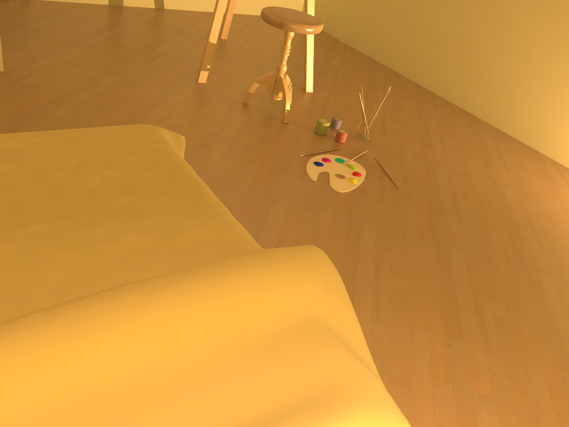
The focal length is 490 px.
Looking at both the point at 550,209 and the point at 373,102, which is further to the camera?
the point at 373,102

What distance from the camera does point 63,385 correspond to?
2.46ft

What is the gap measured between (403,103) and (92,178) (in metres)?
2.81

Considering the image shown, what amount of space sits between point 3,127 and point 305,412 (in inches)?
77.8

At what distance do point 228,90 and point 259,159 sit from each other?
0.86 metres

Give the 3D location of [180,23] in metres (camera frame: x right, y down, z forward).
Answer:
(-0.86, -1.57, 4.06)

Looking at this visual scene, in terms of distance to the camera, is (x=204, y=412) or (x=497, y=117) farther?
(x=497, y=117)

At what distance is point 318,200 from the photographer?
2221 mm

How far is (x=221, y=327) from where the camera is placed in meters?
0.91

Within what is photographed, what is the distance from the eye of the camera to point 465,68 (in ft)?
12.2

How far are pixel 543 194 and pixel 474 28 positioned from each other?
1.49m

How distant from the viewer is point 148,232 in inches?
44.0

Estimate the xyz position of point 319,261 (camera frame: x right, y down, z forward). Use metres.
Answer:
(0.08, 0.11, 1.12)

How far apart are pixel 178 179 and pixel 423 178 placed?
168 centimetres

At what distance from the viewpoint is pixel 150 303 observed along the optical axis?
0.86 m

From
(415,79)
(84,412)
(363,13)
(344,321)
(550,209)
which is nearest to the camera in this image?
(84,412)

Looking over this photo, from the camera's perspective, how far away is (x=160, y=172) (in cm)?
133

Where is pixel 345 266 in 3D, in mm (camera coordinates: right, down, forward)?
(231, 201, 1870)

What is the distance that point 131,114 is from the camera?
2.52m

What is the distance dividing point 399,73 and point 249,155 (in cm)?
235

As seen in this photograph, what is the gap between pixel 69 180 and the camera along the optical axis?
121cm

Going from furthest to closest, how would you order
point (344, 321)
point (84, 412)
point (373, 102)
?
point (373, 102) > point (344, 321) > point (84, 412)
